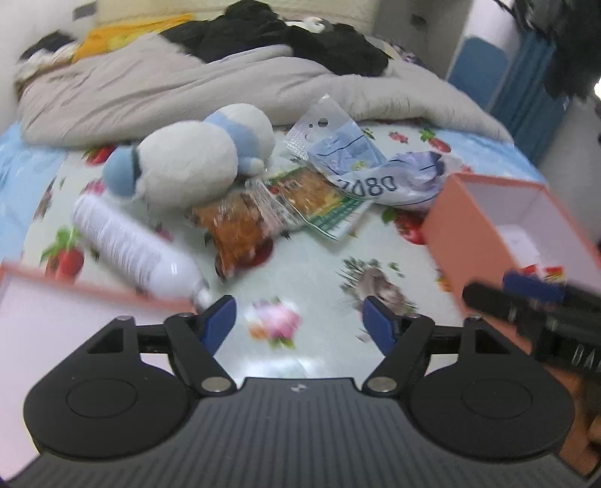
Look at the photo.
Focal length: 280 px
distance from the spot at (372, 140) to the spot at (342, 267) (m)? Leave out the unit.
0.37
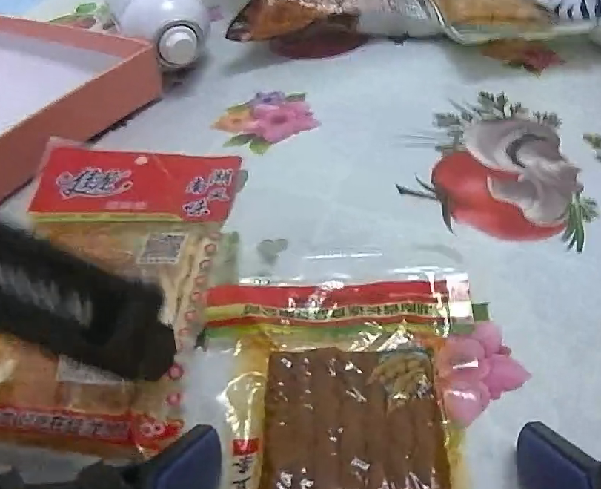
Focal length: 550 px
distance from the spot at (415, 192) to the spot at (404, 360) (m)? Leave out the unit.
0.09
